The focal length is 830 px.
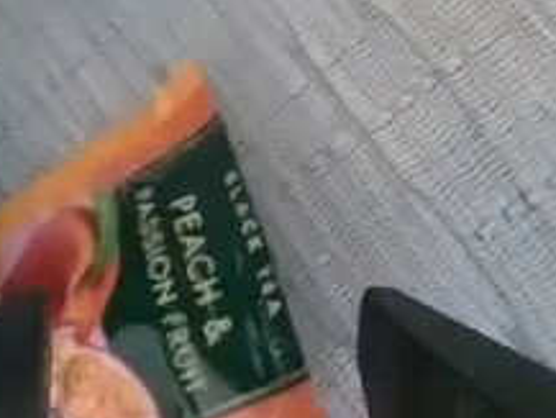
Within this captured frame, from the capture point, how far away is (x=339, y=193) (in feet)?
0.44

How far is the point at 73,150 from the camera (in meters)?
0.15

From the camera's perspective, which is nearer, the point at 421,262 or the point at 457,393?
the point at 457,393

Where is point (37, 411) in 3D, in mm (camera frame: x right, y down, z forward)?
(-26, 22, 87)

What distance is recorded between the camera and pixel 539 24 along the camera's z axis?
5.04 inches

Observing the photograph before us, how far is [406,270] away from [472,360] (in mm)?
44

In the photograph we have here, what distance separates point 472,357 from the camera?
90mm

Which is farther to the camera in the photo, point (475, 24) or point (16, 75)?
point (16, 75)

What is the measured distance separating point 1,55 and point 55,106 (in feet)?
0.05

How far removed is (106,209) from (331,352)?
45 millimetres

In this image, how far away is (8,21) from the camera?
0.15 metres

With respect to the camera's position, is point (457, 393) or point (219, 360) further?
point (219, 360)

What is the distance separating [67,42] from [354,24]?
0.05 meters

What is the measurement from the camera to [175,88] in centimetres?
14.2

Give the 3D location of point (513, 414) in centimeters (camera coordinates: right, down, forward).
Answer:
(2.1, 1.9, 8.0)

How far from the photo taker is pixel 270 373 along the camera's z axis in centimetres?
13.6

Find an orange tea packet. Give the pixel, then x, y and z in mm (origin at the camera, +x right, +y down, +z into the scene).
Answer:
[147,334], at (-22, 21, 139)

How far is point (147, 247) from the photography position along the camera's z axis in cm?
14.0
